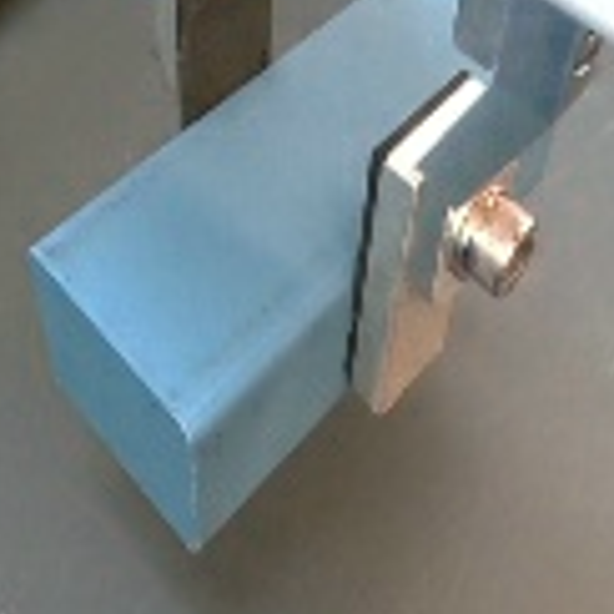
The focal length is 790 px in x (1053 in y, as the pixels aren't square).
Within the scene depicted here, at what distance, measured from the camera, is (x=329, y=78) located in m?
0.170

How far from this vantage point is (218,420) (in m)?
0.125

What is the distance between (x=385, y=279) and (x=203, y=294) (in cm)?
3.1

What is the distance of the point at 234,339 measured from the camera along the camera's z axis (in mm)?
131

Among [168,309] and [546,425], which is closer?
[168,309]

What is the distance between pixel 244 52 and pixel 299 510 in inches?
2.87

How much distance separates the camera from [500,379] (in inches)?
7.62

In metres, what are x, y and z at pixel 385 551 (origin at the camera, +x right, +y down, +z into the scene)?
(0.016, 0.039, 0.166)

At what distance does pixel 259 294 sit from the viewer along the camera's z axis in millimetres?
136

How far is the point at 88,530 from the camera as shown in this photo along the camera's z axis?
6.49 inches

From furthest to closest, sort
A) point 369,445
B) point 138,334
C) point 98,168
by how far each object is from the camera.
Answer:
point 98,168
point 369,445
point 138,334

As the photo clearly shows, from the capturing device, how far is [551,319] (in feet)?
0.672

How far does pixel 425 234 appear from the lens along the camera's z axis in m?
0.126

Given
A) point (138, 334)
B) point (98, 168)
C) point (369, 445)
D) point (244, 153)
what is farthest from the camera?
point (98, 168)

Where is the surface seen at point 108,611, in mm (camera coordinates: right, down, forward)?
(-41, 47, 155)

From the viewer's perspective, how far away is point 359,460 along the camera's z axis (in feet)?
0.587

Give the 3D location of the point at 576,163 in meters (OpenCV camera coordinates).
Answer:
(0.078, -0.031, 0.239)

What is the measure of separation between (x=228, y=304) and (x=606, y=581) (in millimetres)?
93

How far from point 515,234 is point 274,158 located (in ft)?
0.164

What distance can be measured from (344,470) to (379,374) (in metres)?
0.042

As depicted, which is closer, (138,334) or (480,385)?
(138,334)

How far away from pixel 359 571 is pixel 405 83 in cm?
7.7
